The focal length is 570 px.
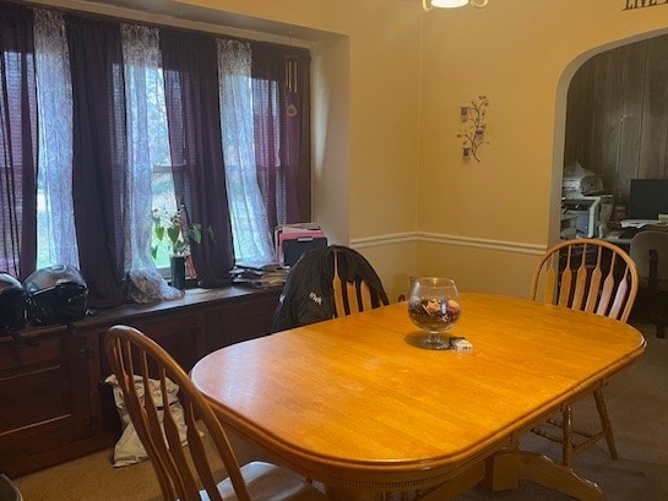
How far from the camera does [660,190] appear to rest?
5.10 metres

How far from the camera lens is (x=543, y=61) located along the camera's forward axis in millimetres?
3410

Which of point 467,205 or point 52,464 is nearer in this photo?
point 52,464

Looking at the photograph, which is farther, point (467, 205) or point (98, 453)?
point (467, 205)

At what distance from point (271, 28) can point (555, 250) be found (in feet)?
7.01

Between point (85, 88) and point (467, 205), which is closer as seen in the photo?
point (85, 88)

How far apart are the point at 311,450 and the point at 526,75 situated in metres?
2.99

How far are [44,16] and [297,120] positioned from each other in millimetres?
1587

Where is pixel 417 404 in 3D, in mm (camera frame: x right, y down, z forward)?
(208, 383, 1431)

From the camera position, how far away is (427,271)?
423 cm

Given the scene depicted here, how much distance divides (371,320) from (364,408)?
0.79 m

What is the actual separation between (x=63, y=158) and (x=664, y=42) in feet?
16.9

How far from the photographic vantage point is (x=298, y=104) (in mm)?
3829

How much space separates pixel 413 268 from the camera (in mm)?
4295

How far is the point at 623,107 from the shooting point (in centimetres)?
552

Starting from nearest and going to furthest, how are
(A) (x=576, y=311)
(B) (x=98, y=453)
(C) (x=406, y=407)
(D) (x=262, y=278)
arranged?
(C) (x=406, y=407)
(A) (x=576, y=311)
(B) (x=98, y=453)
(D) (x=262, y=278)

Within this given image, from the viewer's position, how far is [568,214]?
5.20m

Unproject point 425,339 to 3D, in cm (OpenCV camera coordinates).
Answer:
(31, 30, 193)

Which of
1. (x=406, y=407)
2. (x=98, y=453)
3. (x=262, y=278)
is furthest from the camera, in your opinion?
(x=262, y=278)

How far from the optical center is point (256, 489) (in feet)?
5.28

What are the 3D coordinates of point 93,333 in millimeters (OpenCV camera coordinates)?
(-1123, 389, 2730)

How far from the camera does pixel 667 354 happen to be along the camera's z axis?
4.13 metres

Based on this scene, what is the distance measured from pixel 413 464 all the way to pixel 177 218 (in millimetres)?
2469
